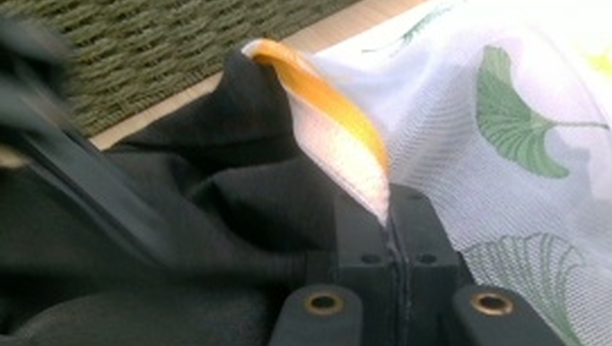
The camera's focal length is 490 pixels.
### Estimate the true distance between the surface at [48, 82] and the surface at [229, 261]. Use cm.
The Euclidean distance from the surface at [48, 82] to the surface at [229, 261] measures 7.6 cm.

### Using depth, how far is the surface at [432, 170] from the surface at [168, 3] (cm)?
The vector from the surface at [432, 170] to the surface at [168, 3] has a length of 20.8 cm.

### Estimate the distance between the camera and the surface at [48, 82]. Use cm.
The surface at [48, 82] has a depth from the camera of 13.8 cm.

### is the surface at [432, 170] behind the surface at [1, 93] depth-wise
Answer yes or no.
Yes.

